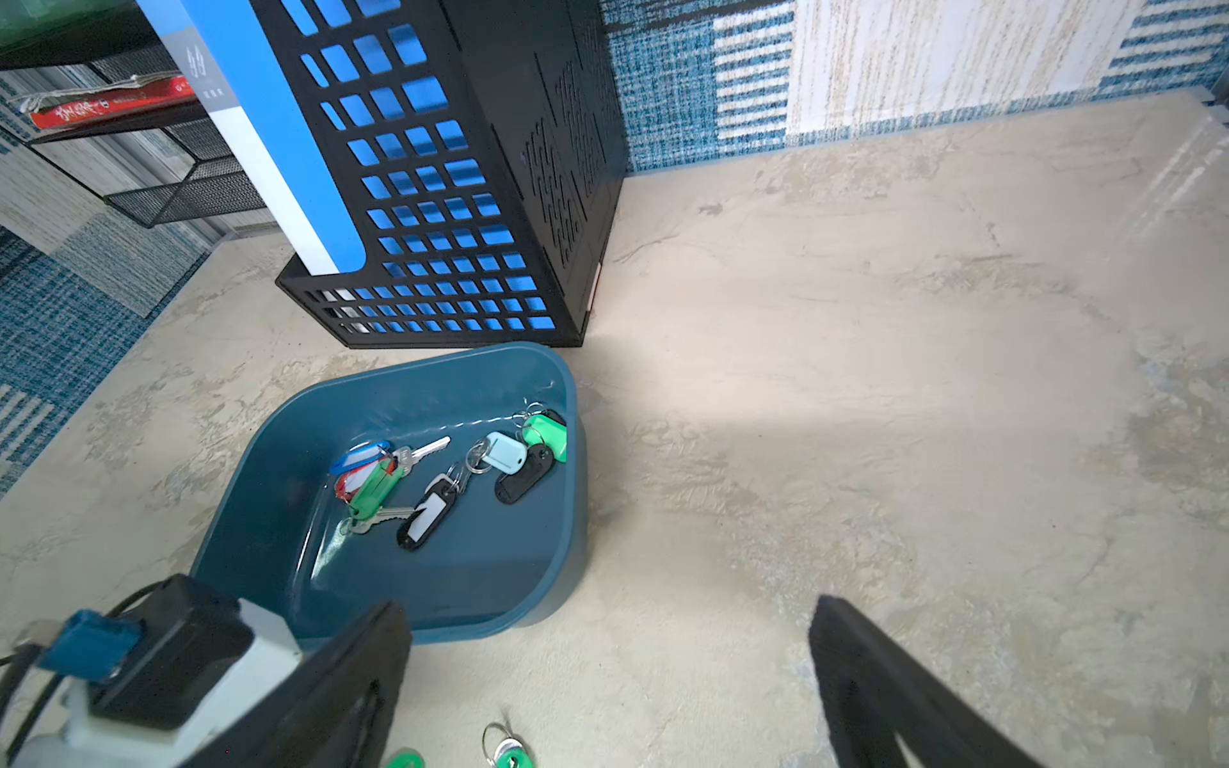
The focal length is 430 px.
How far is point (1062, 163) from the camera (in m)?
0.345
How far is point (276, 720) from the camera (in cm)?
6.3
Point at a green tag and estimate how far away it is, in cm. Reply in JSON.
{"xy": [544, 430], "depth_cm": 32.2}
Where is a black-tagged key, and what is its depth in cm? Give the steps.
Location: (514, 486)
Endpoints: (497, 498), (550, 448)
Span in the image = √((550 - 497)² + (498 - 448)²) = 73 px
Physical span ≈ 5.0 cm
Distance = focal length · physical span / span in the image = 430 · 5.0 / 73 = 29.5 cm
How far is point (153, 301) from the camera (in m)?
0.631
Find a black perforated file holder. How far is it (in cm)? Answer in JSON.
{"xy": [458, 100], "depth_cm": 22.5}
